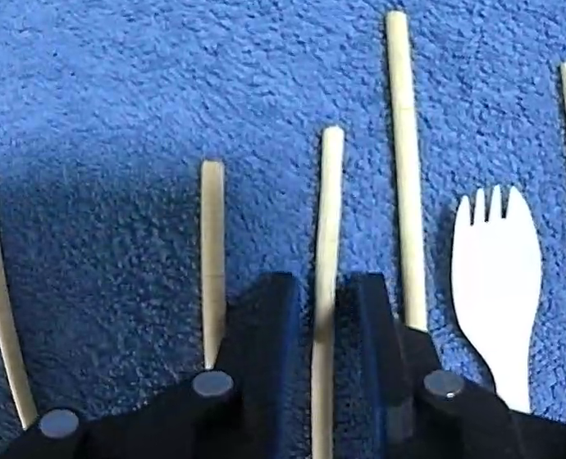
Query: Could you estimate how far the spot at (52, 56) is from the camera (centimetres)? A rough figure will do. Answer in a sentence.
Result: The photo places the spot at (52, 56) at a depth of 12 cm.
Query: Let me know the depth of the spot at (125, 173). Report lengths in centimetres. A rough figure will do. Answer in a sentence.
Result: By my estimate, the spot at (125, 173) is 13 cm from the camera.
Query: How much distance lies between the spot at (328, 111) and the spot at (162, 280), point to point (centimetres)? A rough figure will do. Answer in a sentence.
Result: As the crow flies, the spot at (328, 111) to the spot at (162, 280) is 6 cm.
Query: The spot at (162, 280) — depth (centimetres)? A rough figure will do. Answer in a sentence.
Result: Seen from the camera, the spot at (162, 280) lies at a depth of 13 cm.
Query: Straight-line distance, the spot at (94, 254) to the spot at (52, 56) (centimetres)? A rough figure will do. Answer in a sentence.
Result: As the crow flies, the spot at (94, 254) to the spot at (52, 56) is 6 cm.
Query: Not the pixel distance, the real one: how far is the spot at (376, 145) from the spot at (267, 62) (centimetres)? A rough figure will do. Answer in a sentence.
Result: A string stretched from the spot at (376, 145) to the spot at (267, 62) would measure 4 cm.
